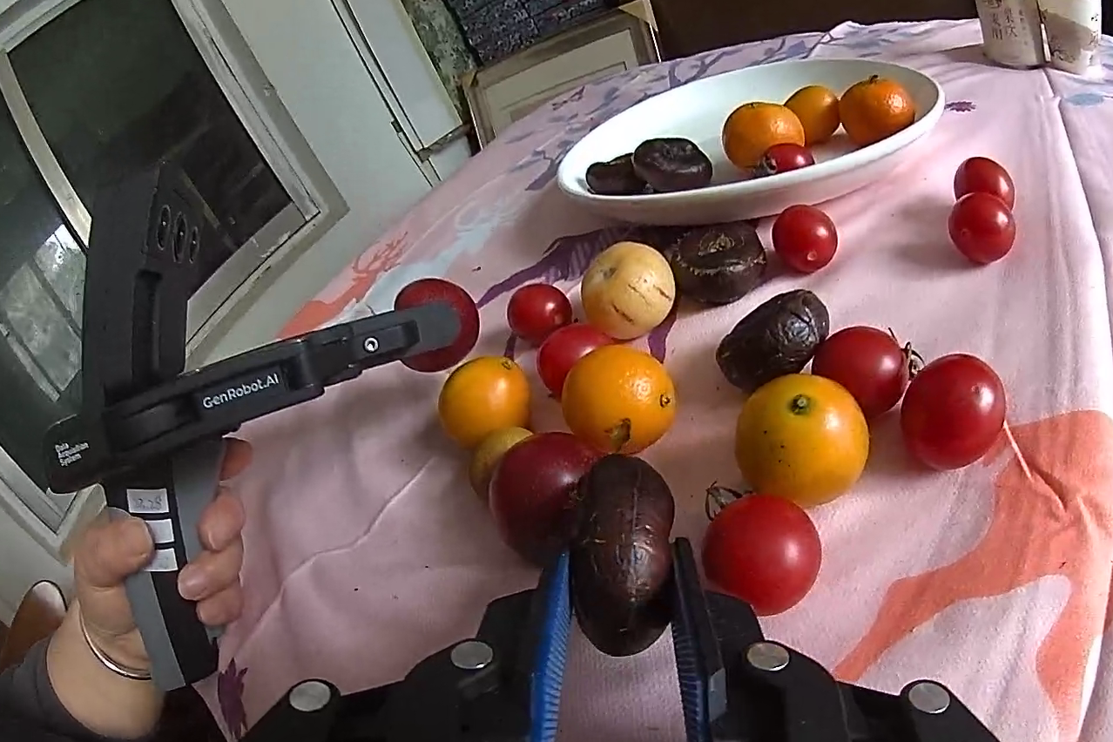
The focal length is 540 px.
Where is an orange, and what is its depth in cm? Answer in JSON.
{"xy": [619, 394], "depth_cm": 16.8}
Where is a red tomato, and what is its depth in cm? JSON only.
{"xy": [954, 405], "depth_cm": 12.1}
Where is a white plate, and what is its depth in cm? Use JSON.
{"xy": [692, 111], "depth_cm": 38.3}
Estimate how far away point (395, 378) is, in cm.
29.7
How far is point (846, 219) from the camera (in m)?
0.232
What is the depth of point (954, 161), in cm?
23.5
